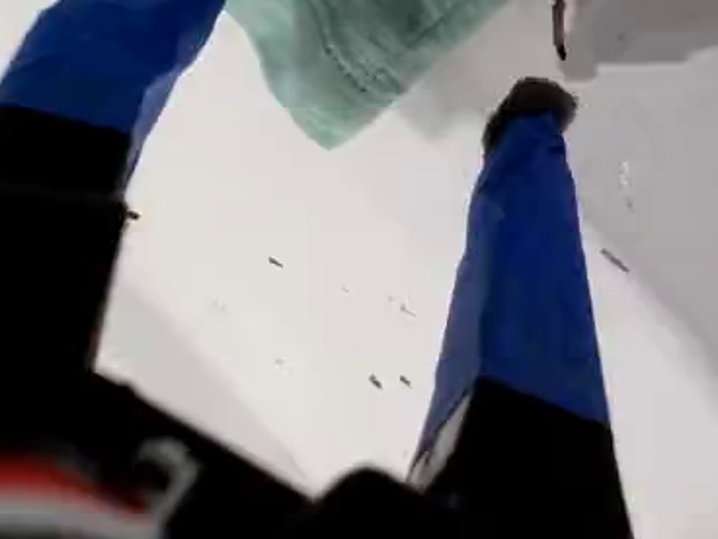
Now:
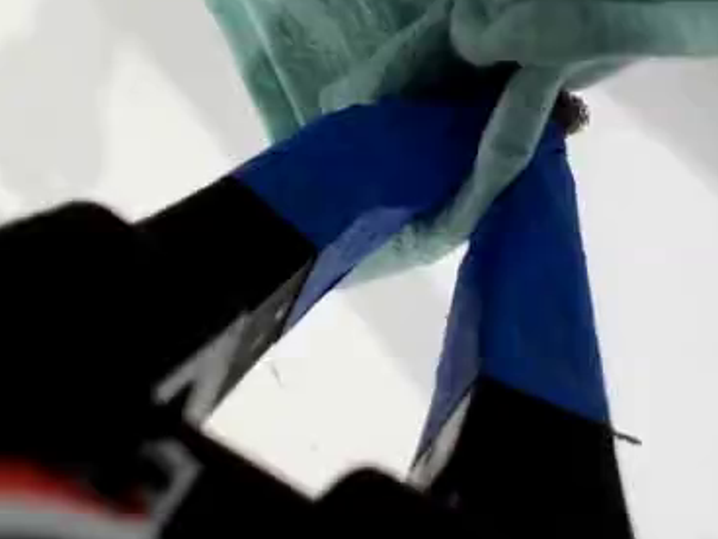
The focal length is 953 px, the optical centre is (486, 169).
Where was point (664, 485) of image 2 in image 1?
[188, 270]
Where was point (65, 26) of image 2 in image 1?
out of view
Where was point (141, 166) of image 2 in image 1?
out of view
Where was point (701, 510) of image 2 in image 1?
[222, 289]
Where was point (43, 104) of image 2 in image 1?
out of view
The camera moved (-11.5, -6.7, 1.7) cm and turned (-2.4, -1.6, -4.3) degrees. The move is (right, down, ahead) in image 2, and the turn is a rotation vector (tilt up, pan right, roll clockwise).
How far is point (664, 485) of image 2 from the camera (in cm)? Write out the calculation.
Same point in image 1: (188, 270)
Lens distortion: small
Corrected for the turn = (188, 270) rotated by (2.4, 1.6, 4.3) degrees = (213, 208)
Parallax in x = 213 - 664 = -451 px
Pixels from centre = 213 - 486 = -273 px
Depth = (focal length · move right - pixels from centre · move ahead) / parallax = (953 · (-11.5) - (-273) · 1.7) / (-451) = (-10959.5 - (-464.1)) / (-451) = -10495.4 / (-451) = 23.3 cm
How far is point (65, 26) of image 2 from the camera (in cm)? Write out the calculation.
Same point in image 1: out of view, so can't triangulate
Estimated depth ≈ 24.9 cm
